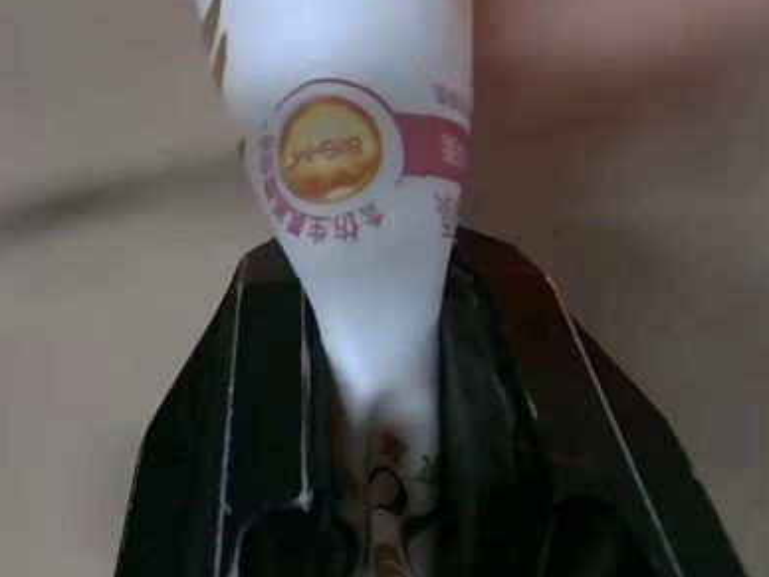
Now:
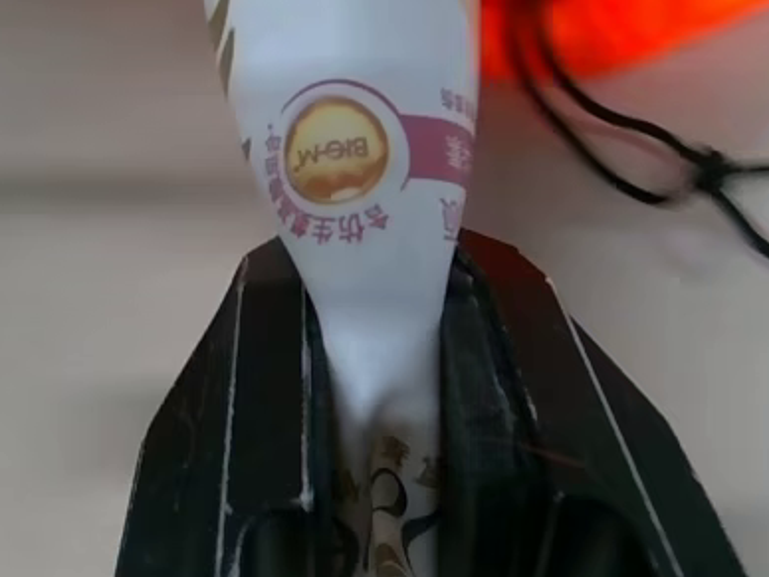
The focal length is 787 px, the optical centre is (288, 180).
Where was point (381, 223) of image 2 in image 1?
moved
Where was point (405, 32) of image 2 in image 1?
moved
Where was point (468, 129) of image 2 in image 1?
on the gripper
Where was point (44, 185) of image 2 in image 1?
out of view
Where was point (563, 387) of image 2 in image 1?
on the gripper
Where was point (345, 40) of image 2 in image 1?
moved
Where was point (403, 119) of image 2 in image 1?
moved
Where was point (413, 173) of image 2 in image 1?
moved
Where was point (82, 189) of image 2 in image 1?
out of view
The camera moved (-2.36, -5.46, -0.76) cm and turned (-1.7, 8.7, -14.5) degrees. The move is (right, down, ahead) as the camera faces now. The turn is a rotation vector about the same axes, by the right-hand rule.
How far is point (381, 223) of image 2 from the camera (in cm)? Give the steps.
Match in image 1: it moved, so can't triangulate
Depth by eye ≈ 6.6 cm
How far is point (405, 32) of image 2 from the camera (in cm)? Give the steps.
Match in image 1: it moved, so can't triangulate
Depth by eye ≈ 6.6 cm
